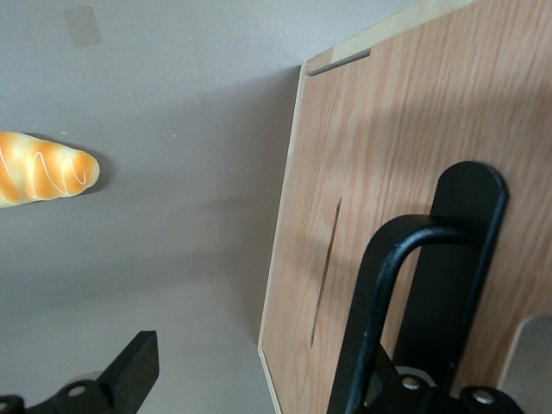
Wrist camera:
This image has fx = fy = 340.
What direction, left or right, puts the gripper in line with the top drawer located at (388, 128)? Hmm, right.
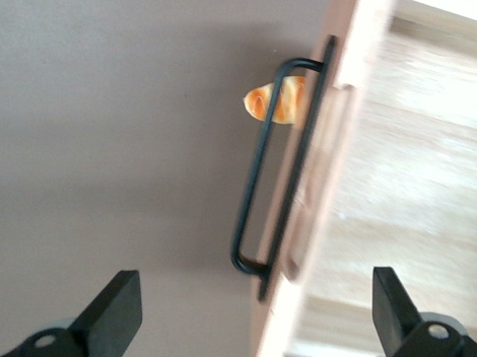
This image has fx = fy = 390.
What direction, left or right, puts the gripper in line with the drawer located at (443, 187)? Hmm, right.
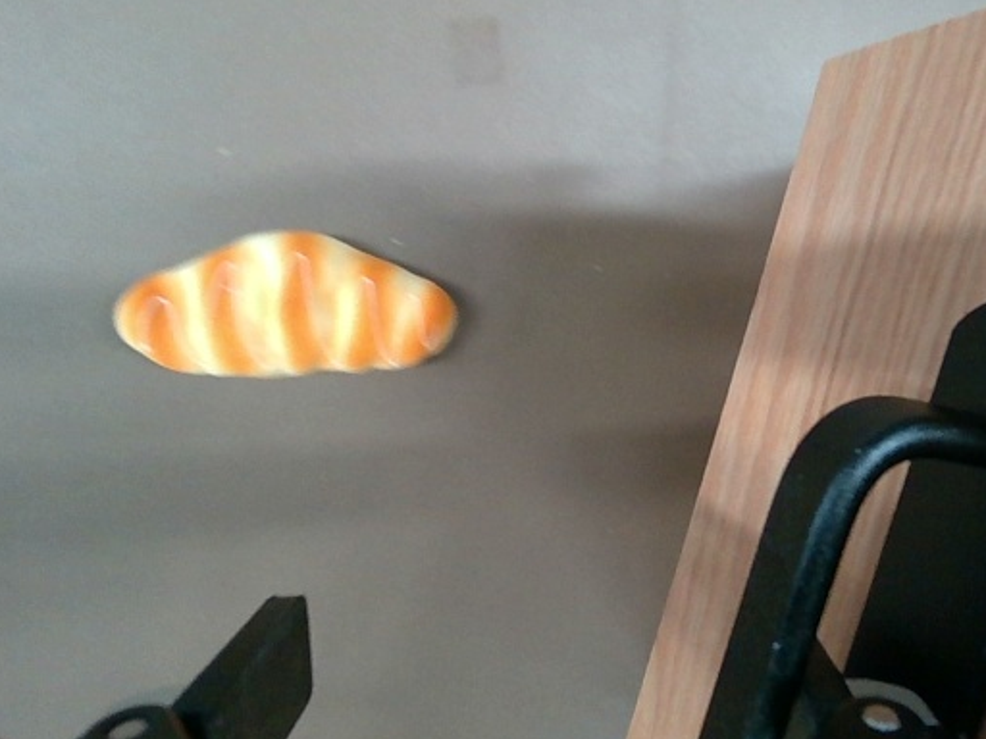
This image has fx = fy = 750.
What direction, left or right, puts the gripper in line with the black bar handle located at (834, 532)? Hmm, right.
